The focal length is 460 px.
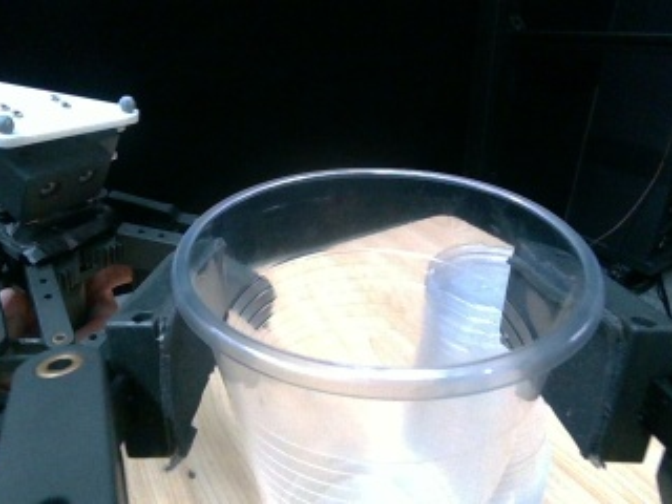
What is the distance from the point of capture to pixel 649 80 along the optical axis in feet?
3.87

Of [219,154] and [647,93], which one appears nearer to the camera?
[219,154]

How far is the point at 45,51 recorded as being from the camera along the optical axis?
73.8 centimetres

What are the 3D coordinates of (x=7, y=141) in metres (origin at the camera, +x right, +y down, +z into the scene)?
(-0.121, -0.041, 0.163)

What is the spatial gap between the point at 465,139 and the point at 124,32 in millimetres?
1017

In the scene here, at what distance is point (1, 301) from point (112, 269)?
76 millimetres

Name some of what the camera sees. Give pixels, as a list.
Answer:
- single clear cup [381,358]

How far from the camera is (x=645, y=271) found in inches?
55.89

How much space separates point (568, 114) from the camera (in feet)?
4.36

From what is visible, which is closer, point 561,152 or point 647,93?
point 647,93

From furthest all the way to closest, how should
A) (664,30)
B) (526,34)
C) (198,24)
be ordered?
(526,34)
(664,30)
(198,24)

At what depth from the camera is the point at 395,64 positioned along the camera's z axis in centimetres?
115.7

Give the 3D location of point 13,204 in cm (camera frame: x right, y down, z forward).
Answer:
(-13.5, -2.0, 18.6)

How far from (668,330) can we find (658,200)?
1499mm

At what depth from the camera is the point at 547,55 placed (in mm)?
1296

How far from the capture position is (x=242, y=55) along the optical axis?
0.92 metres

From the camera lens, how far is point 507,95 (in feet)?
4.54

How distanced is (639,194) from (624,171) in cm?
7.6
